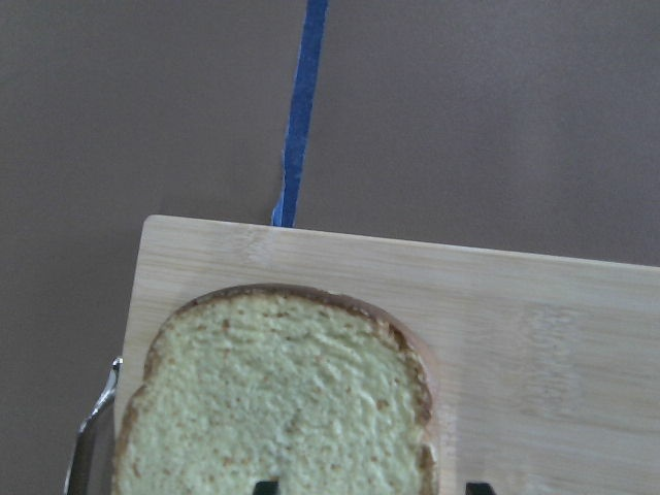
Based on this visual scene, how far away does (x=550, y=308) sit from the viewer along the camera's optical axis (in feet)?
0.547

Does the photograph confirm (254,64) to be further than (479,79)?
Yes

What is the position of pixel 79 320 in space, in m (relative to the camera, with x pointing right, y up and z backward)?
(-0.116, -0.034, -0.220)

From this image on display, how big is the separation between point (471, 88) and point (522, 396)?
0.121 meters

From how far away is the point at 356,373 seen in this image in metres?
0.155

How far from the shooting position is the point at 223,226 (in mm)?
193

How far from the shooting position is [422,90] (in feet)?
0.655

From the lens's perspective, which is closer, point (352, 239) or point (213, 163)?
point (352, 239)

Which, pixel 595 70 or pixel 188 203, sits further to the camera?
pixel 188 203

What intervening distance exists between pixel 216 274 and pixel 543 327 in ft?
0.407

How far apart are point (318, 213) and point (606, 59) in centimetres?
13.0

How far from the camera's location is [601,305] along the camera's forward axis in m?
0.164

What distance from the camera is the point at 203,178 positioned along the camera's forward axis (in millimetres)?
215

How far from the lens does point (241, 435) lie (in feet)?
0.522

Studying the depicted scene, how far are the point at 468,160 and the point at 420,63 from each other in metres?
0.047

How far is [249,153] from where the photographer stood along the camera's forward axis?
0.696 feet

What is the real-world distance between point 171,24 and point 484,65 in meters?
0.146

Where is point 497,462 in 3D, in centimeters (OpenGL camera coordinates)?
(5.7, -7.5, -16.4)

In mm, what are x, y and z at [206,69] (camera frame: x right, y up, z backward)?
(-58, 82, -221)

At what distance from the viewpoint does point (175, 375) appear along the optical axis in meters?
0.167
